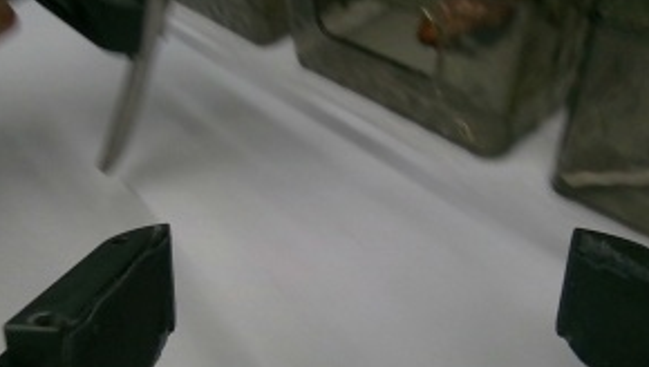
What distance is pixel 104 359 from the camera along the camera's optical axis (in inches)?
2.55

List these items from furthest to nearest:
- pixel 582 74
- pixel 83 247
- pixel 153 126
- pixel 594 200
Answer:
1. pixel 153 126
2. pixel 83 247
3. pixel 594 200
4. pixel 582 74

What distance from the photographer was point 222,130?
27.2cm

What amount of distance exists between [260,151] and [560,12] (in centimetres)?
14.7

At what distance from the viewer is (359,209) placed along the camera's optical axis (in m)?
0.21

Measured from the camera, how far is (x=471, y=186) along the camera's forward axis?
0.21m

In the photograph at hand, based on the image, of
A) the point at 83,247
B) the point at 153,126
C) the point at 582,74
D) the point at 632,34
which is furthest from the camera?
the point at 153,126

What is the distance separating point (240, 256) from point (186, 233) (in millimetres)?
32

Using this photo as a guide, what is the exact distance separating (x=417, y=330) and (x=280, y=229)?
0.247ft

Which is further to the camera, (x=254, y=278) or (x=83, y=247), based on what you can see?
(x=83, y=247)

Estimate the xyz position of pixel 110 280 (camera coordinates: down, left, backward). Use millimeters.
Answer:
(14, 31, -69)

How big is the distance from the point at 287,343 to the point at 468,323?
0.213 feet

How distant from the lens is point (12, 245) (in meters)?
0.23

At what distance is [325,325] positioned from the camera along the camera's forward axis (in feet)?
0.58

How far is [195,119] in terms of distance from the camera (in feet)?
0.93

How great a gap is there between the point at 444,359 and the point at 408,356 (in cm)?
1.2

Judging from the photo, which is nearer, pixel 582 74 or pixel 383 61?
pixel 582 74

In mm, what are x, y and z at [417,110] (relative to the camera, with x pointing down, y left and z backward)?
(-36, -46, -244)

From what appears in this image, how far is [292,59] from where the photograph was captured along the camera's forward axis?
31.5 cm

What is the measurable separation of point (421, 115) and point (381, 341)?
11.8 cm

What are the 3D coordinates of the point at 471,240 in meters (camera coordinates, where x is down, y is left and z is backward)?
(0.023, -0.059, -0.195)

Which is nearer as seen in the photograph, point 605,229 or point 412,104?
point 605,229

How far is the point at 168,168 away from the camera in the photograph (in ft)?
0.84
